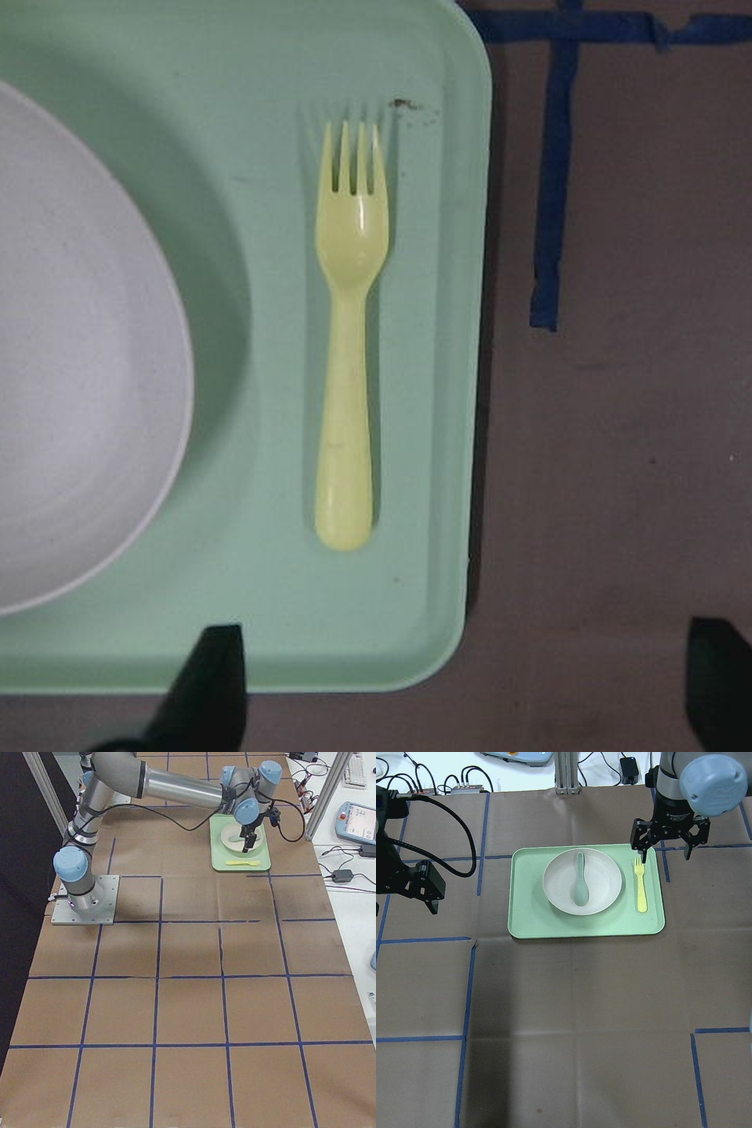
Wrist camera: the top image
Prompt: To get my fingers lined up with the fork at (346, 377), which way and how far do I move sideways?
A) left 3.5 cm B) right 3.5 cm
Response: A) left 3.5 cm

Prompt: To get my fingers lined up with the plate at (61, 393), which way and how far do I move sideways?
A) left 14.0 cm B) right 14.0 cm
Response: A) left 14.0 cm

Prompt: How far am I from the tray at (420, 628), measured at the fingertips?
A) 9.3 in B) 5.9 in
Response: B) 5.9 in

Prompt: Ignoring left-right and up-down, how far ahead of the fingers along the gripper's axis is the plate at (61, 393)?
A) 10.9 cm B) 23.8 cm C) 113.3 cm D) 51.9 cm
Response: A) 10.9 cm

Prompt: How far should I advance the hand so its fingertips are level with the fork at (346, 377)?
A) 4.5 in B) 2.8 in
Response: A) 4.5 in

